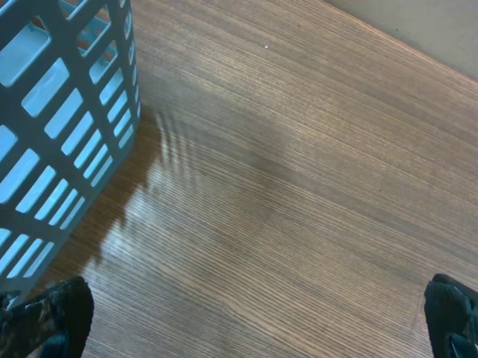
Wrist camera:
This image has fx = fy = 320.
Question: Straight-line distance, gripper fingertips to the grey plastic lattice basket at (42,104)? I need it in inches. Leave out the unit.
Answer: 5.1

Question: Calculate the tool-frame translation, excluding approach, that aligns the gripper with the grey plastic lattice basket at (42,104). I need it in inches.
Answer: left by 3.9 / up by 1.5

